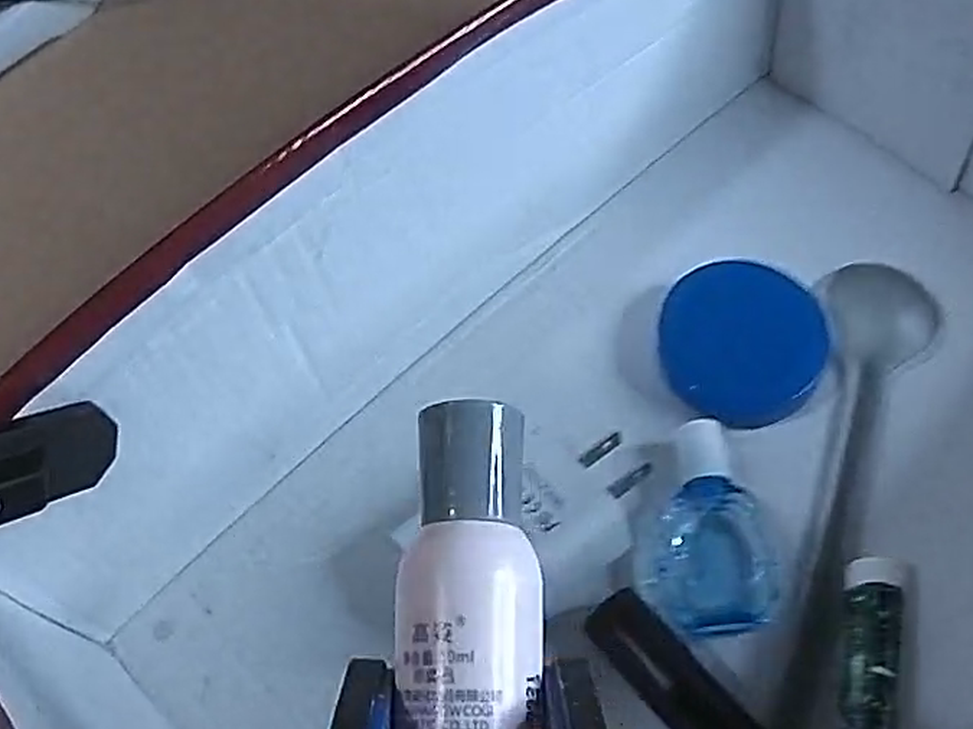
Q1. the grey cap at pixel x=472, y=463 broader than 3cm
A1. No.

Q2. Estimate the true distance between the blue dropper bottle at pixel x=704, y=559 and the grey cap at pixel x=472, y=463. Tell me briefly.
A2. roughly 11cm

Q3. The blue dropper bottle at pixel x=704, y=559 and the grey cap at pixel x=472, y=463: which is further from the camera? Tell me briefly.
A3. The blue dropper bottle sits farther back.

